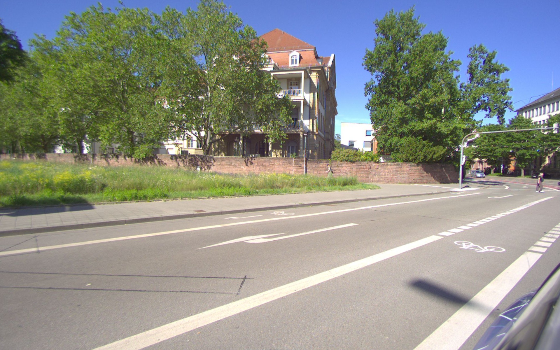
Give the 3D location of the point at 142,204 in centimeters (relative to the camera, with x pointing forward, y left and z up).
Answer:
(1042, 482, -113)

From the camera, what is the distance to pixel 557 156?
233ft

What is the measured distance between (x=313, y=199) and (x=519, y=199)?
12214mm

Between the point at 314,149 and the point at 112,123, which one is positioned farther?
the point at 314,149

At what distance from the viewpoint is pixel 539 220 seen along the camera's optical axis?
946 cm

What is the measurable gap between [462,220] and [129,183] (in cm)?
1253

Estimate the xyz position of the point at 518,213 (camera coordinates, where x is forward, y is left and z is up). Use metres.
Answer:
(11.15, -9.32, -1.54)

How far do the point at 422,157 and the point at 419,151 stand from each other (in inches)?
32.7

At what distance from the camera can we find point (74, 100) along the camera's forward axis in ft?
117

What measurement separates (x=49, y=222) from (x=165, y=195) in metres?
4.70

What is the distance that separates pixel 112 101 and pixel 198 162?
14.1m

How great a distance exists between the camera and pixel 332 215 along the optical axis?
9985mm

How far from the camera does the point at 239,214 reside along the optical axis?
9785 millimetres

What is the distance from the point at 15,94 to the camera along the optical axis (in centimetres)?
3308

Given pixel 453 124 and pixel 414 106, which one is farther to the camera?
pixel 414 106

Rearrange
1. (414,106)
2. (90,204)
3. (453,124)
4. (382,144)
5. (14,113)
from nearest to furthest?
(90,204) → (453,124) → (414,106) → (14,113) → (382,144)

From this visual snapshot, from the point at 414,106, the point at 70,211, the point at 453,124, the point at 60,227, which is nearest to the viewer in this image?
the point at 60,227

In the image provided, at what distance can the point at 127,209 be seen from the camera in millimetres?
9280

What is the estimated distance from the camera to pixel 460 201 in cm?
1499

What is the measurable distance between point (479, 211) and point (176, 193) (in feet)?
40.2

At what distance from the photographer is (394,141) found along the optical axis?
33907 mm

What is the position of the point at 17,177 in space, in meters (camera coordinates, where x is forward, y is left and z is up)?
(10.23, 9.15, -0.20)

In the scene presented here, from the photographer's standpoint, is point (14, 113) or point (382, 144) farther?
point (382, 144)
